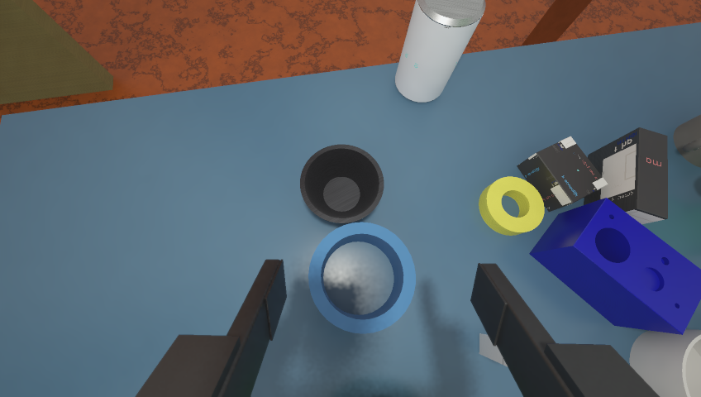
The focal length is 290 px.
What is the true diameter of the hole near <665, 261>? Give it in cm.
0.7 cm

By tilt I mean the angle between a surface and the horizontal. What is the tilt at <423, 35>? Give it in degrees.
90 deg

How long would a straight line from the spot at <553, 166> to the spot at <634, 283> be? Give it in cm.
12.9 cm

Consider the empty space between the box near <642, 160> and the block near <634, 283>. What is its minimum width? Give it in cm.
0.9 cm

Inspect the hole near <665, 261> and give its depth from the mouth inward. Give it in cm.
0.4 cm

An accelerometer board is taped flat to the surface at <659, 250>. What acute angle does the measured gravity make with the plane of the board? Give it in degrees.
90 deg

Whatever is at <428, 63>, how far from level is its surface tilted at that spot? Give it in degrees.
90 deg

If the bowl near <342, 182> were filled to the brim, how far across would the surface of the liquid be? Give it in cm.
7.7 cm

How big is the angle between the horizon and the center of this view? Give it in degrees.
72 deg

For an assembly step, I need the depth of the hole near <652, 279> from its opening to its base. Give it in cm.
0.4 cm

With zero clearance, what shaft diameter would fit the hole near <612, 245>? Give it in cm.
3.3 cm

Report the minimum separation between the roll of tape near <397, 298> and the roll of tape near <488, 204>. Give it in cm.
11.0 cm

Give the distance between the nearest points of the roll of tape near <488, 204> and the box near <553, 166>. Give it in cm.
1.1 cm

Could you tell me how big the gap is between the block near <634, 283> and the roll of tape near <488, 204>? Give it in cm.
1.7 cm

